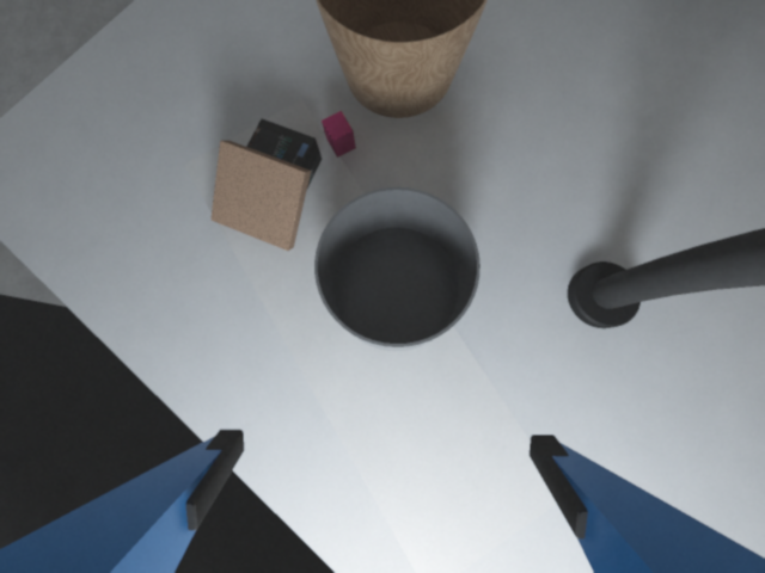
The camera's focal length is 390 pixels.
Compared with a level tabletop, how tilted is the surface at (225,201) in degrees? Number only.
36
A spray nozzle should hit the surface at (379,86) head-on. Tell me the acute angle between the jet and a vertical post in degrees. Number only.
81
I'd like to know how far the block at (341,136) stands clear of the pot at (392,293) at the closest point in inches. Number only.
5.0
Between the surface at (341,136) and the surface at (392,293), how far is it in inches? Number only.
9.1
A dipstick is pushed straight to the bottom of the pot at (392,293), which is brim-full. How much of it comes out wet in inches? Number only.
4.7
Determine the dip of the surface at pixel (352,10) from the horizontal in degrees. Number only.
81
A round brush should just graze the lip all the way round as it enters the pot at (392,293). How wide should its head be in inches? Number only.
6.9
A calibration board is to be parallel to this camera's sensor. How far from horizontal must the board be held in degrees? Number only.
12
